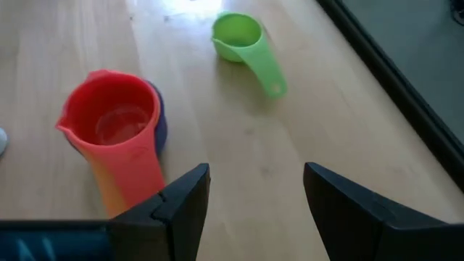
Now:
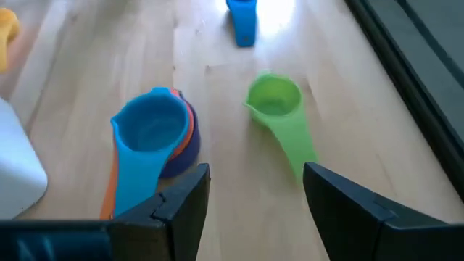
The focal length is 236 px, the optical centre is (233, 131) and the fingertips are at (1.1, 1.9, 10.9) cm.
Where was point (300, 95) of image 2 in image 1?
[260, 28]
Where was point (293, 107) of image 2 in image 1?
[256, 38]
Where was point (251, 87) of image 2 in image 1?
[215, 24]
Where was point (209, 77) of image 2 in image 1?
[170, 25]
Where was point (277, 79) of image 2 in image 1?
[237, 15]
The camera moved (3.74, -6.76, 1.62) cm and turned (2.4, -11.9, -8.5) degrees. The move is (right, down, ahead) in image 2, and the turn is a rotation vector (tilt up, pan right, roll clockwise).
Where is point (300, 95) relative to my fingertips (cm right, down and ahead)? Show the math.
In image 1: (260, 28)
Lens distortion: small
Without the rotation = (260, 28) rotated by (-2.4, 11.9, 8.5) degrees = (326, 43)
Shift in y = 43 - 95 = -52 px
Pixels from centre = 43 - 131 = -88 px
Depth = (focal length × move down - pixels from centre × move ahead) / shift = (236 × (-6.76) - (-88) × 1.62) / (-52) = (-1595.36 - (-142.56)) / (-52) = -1452.8 / (-52) = 27.9 cm
Right of the camera = (x - centre x) × depth / focal length = (300 - 233) × 27.9 / 236 = 7.9 cm
Down from the camera = (y - centre y) × depth / focal length = (95 - 131) × 27.9 / 236 = -4.3 cm
Offset = (right, down, depth) - fingertips = (7.9, -4.3, 27.9) - (1.1, 1.9, 10.9) = (6.8, -6.2, 17.0) cm
Between the fingers? no
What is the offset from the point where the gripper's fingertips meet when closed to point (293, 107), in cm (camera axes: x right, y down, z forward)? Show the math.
In image 1: (256, 38)
Lens distortion: small
Without the rotation = (256, 38) rotated by (-2.4, 11.9, 8.5) degrees = (320, 53)
Shift in y = 53 - 107 = -54 px
Pixels from centre = 53 - 131 = -78 px
Depth = (focal length × move down - pixels from centre × move ahead) / shift = (236 × (-6.76) - (-78) × 1.62) / (-54) = (-1595.36 - (-126.36)) / (-54) = -1469 / (-54) = 27.2 cm
Right of the camera = (x - centre x) × depth / focal length = (293 - 233) × 27.2 / 236 = 6.9 cm
Down from the camera = (y - centre y) × depth / focal length = (107 - 131) × 27.2 / 236 = -2.8 cm
Offset = (right, down, depth) - fingertips = (6.9, -2.8, 27.2) - (1.1, 1.9, 10.9) = (5.8, -4.7, 16.3) cm
Between the fingers? no
